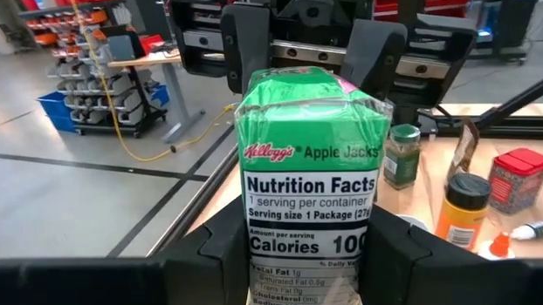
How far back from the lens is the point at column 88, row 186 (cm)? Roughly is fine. about 223 cm
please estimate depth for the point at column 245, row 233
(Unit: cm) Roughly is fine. about 8 cm
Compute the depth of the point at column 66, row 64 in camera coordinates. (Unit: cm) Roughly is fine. about 264 cm
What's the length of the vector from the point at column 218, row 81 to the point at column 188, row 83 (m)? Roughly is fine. about 0.47 m
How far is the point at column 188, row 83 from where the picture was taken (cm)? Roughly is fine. about 416 cm
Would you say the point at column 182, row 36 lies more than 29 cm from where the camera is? no
